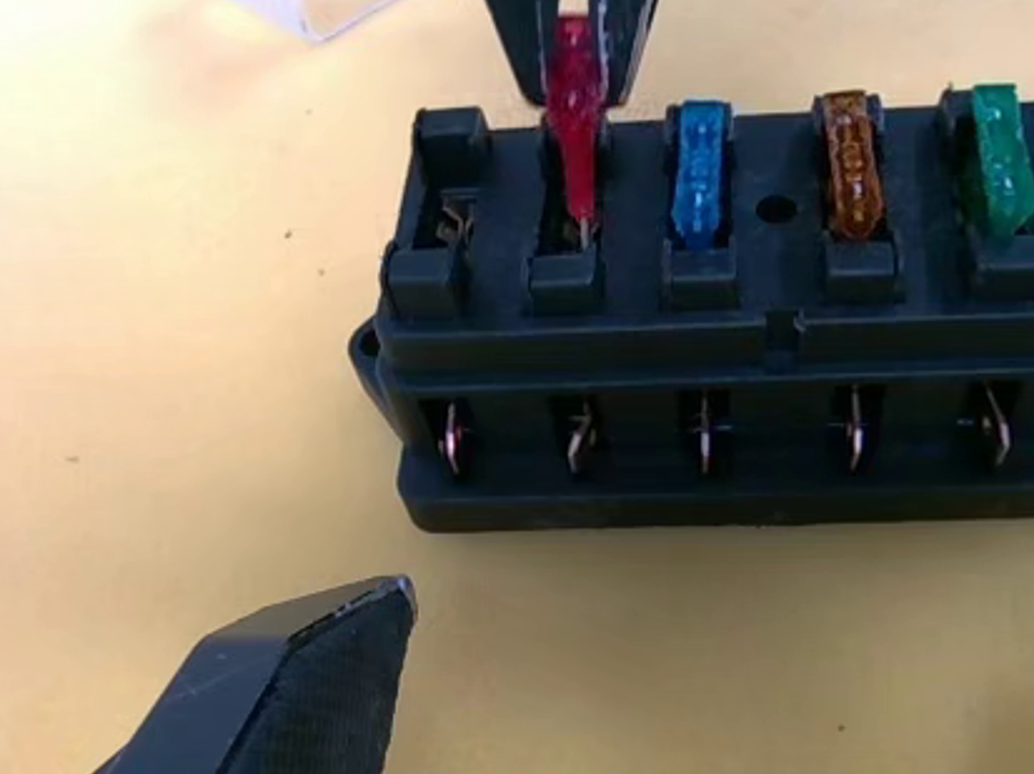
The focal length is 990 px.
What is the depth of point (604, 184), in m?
0.116
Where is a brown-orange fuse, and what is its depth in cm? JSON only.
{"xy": [847, 126], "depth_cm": 11.0}
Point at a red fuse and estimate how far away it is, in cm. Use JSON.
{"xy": [574, 88], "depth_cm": 10.0}
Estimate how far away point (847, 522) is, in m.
0.122
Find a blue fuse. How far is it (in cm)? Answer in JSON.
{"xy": [702, 118], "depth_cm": 11.2}
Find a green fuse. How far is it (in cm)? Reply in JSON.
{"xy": [1010, 201], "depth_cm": 10.2}
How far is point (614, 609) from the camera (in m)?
0.119
